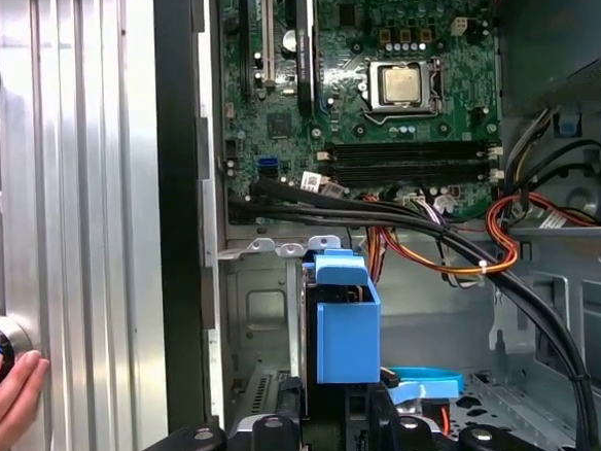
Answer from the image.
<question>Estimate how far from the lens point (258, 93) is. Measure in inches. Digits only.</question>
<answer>14.3</answer>
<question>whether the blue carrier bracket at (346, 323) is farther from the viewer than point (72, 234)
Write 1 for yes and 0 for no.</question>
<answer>0</answer>
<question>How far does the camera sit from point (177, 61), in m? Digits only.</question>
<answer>0.203</answer>
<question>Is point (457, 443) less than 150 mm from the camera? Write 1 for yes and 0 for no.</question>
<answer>1</answer>
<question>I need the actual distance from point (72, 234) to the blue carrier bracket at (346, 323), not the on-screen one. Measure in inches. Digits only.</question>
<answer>13.2</answer>
